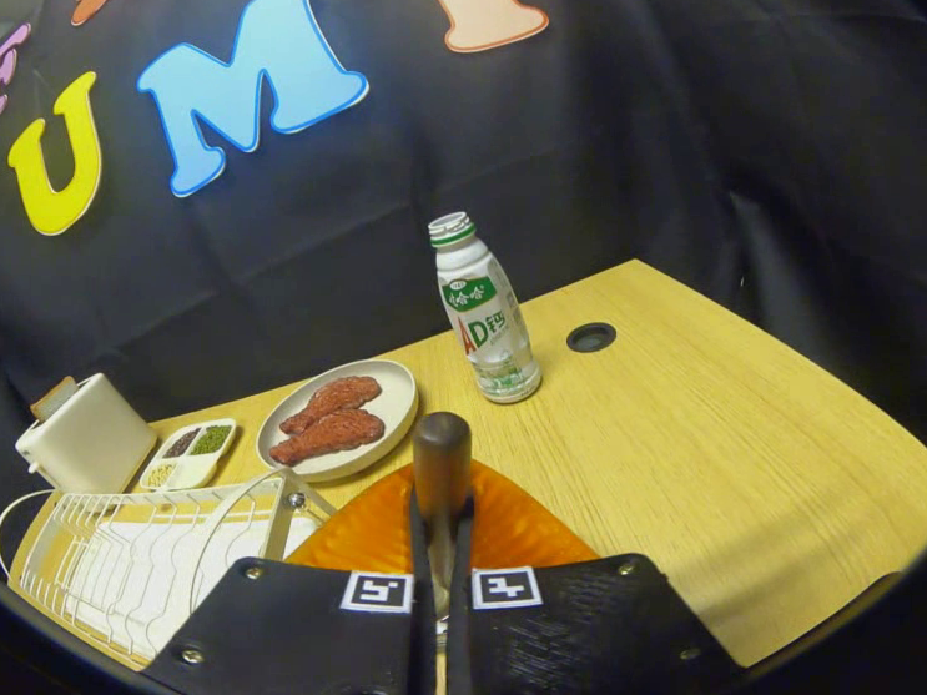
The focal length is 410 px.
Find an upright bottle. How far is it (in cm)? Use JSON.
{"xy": [487, 311], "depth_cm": 32.4}
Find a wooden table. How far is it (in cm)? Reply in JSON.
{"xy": [730, 461], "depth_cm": 20.2}
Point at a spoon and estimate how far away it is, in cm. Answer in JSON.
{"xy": [442, 454], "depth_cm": 9.2}
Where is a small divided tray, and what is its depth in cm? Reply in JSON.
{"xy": [190, 454], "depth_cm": 43.4}
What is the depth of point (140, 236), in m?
0.53
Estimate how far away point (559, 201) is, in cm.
55.6
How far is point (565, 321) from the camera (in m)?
0.48
